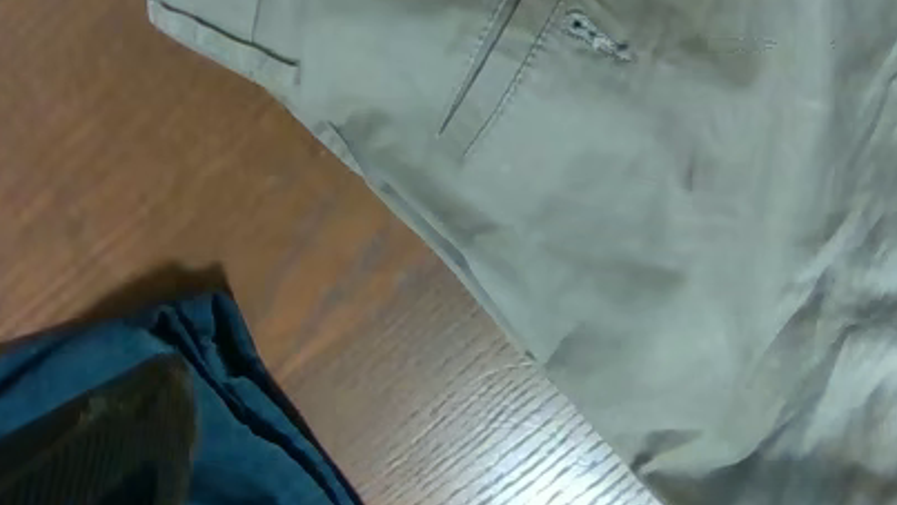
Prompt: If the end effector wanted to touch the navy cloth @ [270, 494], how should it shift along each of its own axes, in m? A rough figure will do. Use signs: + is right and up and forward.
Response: [-0.11, -0.18, +0.13]

